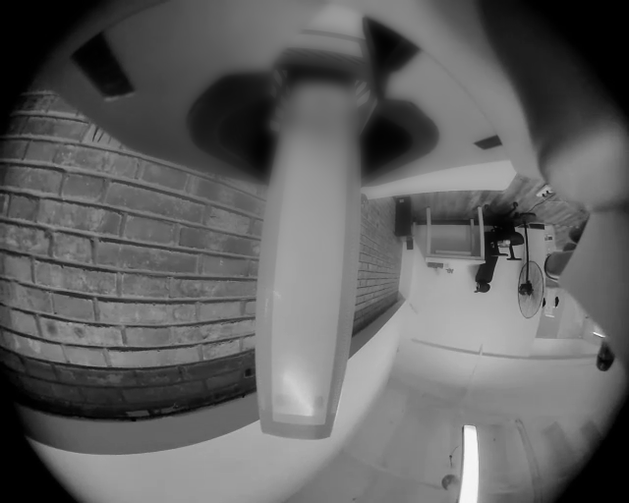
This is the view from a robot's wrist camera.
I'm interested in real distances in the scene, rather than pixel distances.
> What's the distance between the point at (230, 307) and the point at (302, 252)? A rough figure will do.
40cm
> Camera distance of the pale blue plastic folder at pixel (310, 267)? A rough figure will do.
6cm
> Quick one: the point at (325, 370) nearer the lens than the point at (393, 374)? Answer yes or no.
Yes
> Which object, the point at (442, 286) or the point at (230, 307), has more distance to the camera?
The point at (442, 286)
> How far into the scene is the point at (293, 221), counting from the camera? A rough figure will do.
6cm
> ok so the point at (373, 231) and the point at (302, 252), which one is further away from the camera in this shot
The point at (373, 231)
